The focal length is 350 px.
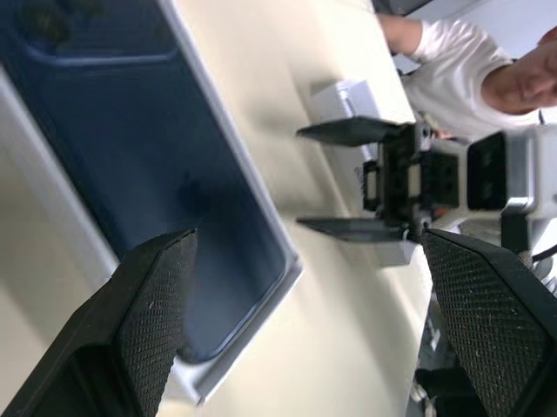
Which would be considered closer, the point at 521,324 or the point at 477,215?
the point at 521,324

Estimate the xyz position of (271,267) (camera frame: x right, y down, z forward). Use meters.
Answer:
(-0.004, 0.030, 0.177)

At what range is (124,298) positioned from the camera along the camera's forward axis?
0.208ft

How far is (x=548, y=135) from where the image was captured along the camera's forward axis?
0.532 ft

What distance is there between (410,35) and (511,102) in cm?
31.9

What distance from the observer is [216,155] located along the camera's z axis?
6.50 inches

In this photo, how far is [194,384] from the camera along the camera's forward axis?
4.61 inches

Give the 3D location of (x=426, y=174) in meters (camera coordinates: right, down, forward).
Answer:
(0.089, -0.021, 0.205)

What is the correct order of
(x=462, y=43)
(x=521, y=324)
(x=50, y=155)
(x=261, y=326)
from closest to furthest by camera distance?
(x=521, y=324)
(x=50, y=155)
(x=261, y=326)
(x=462, y=43)

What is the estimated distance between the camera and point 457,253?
8.4 centimetres

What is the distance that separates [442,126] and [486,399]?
3.317ft

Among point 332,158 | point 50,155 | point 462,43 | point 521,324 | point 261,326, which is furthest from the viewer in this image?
point 462,43

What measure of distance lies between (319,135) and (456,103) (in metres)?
0.872

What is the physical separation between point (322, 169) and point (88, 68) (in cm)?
22.7

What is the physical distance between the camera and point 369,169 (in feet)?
0.820

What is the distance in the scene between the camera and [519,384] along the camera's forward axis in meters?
0.062

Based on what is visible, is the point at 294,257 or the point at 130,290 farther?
the point at 294,257

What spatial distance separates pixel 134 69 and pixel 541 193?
0.191 meters

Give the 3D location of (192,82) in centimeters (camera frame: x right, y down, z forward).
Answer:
(-4.1, -6.1, 16.4)

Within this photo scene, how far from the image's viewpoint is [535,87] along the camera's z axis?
0.840m

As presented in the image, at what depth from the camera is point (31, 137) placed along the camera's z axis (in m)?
0.096

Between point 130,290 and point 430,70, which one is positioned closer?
point 130,290

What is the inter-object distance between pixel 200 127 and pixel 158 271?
10.3 centimetres
